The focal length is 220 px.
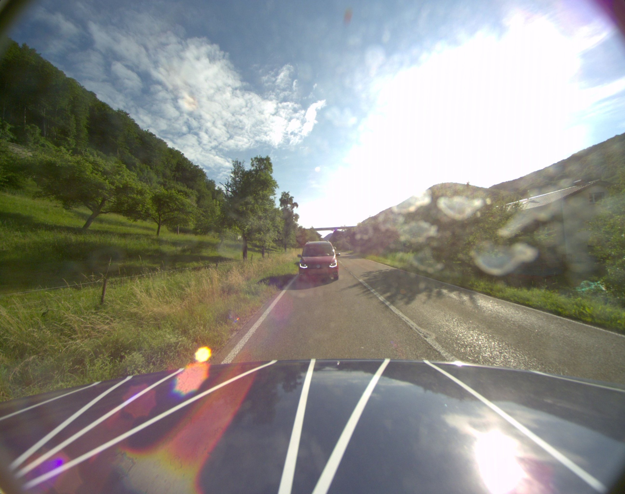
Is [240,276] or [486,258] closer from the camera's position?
[240,276]

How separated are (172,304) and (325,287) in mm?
5082

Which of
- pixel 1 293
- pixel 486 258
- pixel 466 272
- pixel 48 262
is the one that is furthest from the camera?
pixel 486 258

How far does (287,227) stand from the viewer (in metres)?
35.1

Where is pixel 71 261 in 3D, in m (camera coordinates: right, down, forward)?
(-12.29, 0.60, 11.14)

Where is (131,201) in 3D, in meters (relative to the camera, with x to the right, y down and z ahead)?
(-14.94, -3.94, 18.00)

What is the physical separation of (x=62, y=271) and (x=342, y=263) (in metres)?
17.0

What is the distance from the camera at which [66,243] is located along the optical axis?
12.0 m

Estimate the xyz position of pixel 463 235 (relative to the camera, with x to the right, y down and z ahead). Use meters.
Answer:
(9.08, -0.83, 13.30)

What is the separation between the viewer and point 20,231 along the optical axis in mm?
13071

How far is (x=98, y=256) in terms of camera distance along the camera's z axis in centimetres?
1223

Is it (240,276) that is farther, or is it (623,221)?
(240,276)

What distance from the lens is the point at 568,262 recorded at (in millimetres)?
20392

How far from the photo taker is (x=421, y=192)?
1707cm

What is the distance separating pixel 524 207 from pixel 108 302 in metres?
33.5

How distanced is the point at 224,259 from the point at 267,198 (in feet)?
21.9

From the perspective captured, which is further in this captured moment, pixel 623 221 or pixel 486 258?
pixel 486 258

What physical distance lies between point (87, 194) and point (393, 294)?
21.3 m

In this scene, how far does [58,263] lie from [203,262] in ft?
23.0

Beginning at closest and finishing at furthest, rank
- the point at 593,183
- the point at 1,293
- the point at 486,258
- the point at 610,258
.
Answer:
the point at 610,258 → the point at 1,293 → the point at 486,258 → the point at 593,183

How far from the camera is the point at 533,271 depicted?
45.9ft

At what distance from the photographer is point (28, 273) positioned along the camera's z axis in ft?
29.7

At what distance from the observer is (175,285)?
795cm
